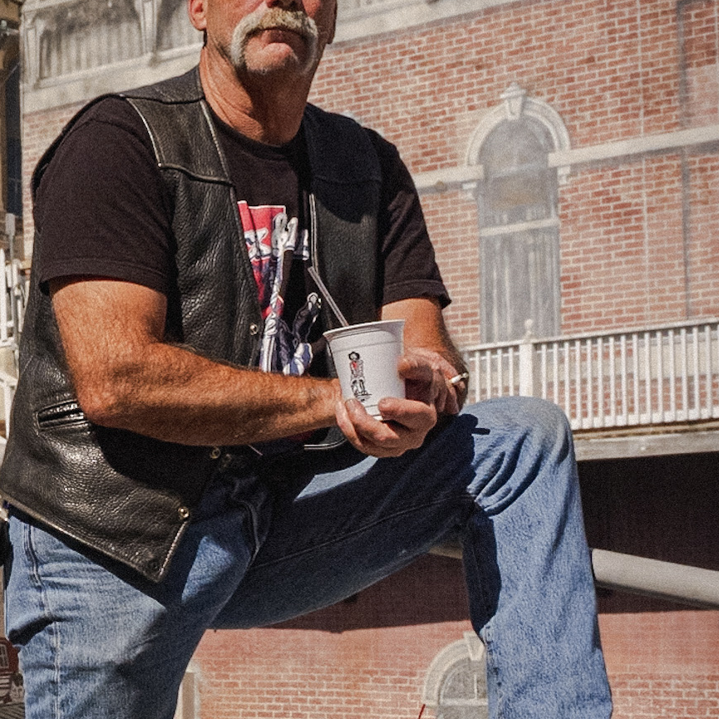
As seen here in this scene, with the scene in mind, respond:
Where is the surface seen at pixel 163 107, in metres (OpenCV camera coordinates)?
(-0.29, -0.37, 2.13)

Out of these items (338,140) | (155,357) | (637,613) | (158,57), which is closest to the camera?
(155,357)

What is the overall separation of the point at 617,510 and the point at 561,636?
1338cm

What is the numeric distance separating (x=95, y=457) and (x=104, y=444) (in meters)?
0.02

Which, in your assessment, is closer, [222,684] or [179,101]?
[179,101]

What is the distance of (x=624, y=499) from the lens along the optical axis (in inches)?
589

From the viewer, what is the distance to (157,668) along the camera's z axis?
199 centimetres

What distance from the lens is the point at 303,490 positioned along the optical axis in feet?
7.03

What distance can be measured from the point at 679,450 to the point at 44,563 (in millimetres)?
12722

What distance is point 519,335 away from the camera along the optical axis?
51.4 ft

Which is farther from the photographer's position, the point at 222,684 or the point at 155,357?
the point at 222,684

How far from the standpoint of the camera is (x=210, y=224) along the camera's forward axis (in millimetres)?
2103

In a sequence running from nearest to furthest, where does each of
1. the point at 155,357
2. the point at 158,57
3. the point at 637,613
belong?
the point at 155,357 < the point at 637,613 < the point at 158,57

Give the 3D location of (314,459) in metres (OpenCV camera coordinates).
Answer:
(-0.07, 0.15, 2.16)

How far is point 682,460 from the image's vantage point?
1466 centimetres

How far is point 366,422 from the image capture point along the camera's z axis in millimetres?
1894

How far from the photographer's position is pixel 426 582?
15630 mm

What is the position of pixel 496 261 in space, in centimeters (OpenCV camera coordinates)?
(148, -106, 1580)

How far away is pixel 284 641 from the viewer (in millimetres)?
16234

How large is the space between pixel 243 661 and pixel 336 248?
1476 cm

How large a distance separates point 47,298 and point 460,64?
14.8 metres

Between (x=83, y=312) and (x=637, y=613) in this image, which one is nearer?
(x=83, y=312)

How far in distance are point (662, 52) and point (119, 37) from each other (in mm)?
7308
